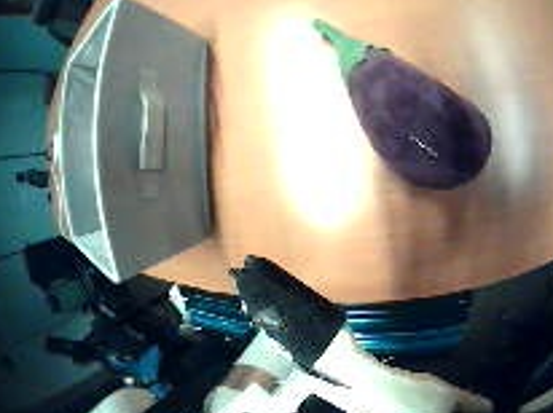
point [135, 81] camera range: 7 in
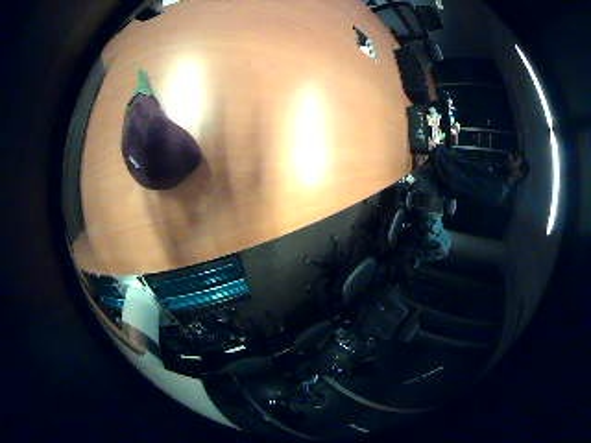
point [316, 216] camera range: 14 in
